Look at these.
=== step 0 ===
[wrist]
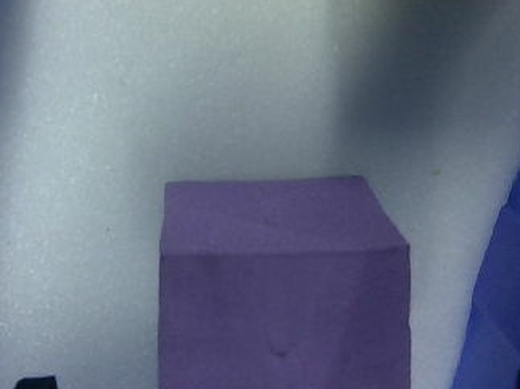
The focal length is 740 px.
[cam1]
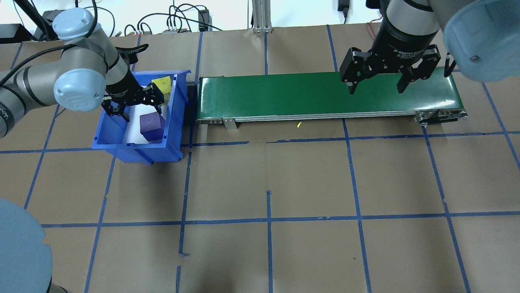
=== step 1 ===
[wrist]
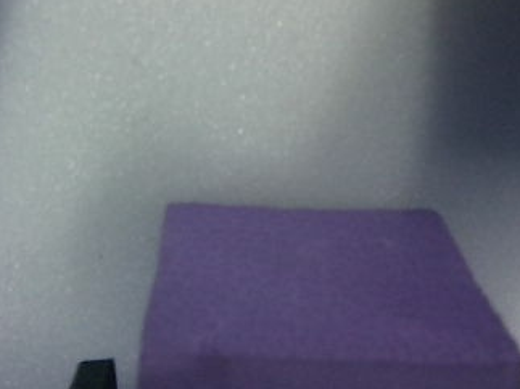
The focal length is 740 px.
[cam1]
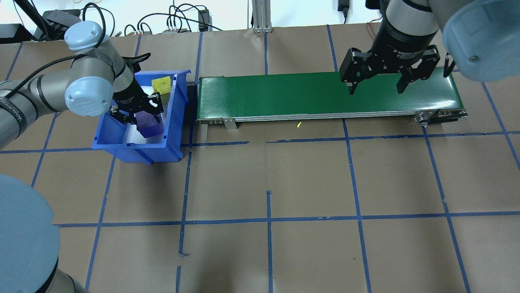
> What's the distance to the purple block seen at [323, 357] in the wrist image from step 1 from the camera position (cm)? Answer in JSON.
{"result_cm": 11.6}
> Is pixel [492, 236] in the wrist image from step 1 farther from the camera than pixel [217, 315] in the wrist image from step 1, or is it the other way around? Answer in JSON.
{"result": "pixel [492, 236] in the wrist image from step 1"}
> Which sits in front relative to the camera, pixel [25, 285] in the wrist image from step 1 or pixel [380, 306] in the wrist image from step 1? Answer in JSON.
{"result": "pixel [380, 306] in the wrist image from step 1"}
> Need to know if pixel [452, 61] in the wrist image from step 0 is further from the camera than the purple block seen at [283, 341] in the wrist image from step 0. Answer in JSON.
{"result": true}
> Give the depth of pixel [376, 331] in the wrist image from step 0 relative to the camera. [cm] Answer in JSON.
{"result_cm": 17.4}
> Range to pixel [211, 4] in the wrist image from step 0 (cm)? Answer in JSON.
{"result_cm": 21.2}
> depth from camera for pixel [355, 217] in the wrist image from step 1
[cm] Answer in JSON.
{"result_cm": 16.5}
